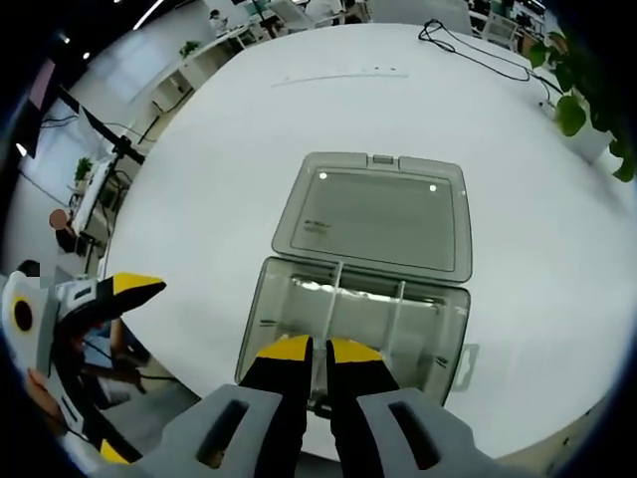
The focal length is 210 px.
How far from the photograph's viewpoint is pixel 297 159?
0.255 metres

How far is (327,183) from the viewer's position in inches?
7.85

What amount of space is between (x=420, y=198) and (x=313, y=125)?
193mm

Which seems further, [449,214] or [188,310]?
[188,310]

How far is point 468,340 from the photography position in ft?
0.453

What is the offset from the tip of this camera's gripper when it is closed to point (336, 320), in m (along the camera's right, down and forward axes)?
(0.012, 0.006, 0.052)

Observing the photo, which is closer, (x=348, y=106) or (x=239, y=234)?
(x=239, y=234)

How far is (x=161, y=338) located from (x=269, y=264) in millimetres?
239

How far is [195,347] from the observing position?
0.677ft

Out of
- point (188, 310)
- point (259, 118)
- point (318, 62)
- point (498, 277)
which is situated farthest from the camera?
point (318, 62)

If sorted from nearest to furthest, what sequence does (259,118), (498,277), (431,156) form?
(498,277) < (431,156) < (259,118)

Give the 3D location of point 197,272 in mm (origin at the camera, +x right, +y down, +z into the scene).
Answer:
(-158, 37, 241)

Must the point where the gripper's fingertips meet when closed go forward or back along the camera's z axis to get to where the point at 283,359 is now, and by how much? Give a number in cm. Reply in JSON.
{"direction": "back", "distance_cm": 4.6}

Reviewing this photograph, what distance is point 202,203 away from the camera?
0.925ft

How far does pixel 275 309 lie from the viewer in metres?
0.182

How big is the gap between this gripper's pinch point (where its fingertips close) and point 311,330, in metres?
0.058

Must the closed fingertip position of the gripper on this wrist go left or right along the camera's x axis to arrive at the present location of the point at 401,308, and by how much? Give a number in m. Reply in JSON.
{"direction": "right", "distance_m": 0.067}

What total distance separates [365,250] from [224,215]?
19.2cm

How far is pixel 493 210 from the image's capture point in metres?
0.166

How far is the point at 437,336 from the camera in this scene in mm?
147

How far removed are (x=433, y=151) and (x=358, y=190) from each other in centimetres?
11.8

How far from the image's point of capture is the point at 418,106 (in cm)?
23.8

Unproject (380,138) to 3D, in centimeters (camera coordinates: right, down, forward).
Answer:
(7.7, -13.1, 23.3)

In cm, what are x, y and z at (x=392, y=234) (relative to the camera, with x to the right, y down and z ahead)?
(6.0, -0.7, 16.5)

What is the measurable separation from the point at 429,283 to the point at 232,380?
0.712ft

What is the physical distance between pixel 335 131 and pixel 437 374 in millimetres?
295
